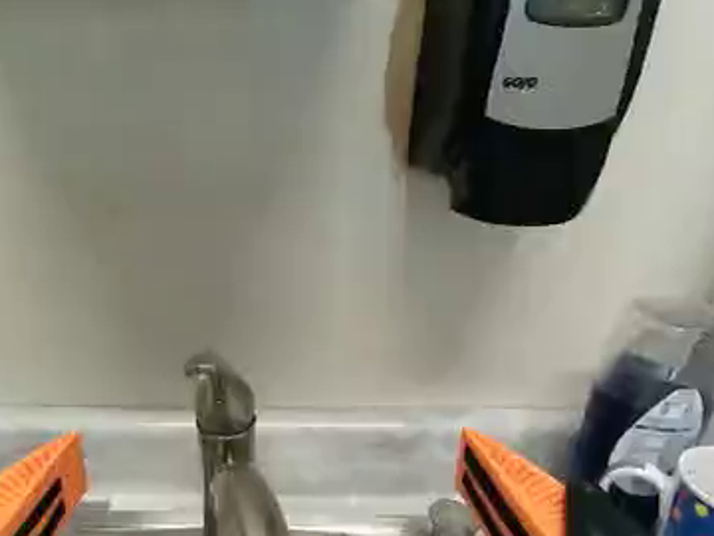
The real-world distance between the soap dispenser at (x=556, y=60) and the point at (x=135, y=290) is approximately 0.35 m.
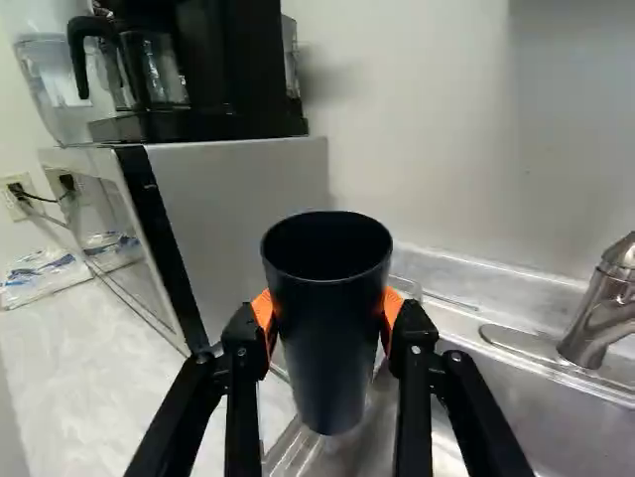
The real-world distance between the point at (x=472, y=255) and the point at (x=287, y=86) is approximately 0.48 m.
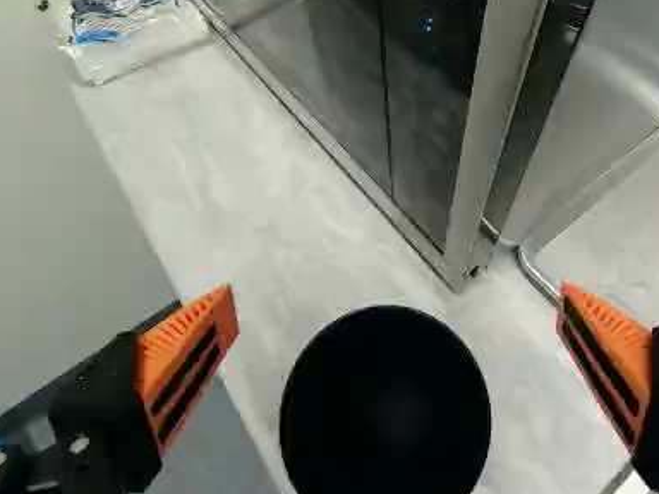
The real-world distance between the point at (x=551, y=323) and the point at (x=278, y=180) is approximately 0.30 m.
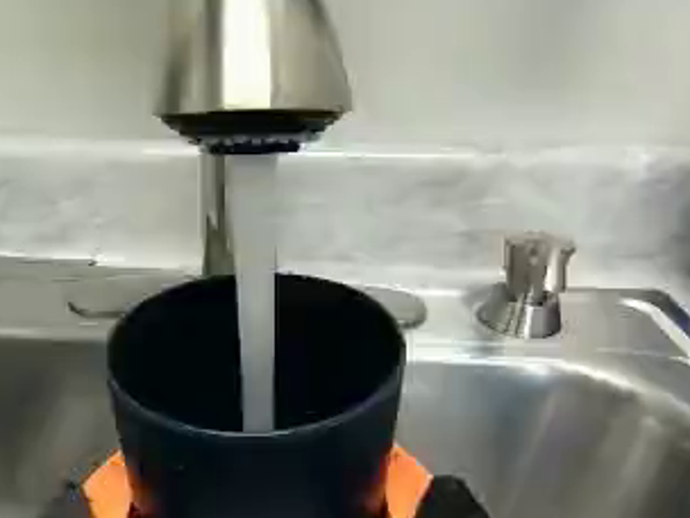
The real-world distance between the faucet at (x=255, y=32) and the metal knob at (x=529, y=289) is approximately 0.29 m.
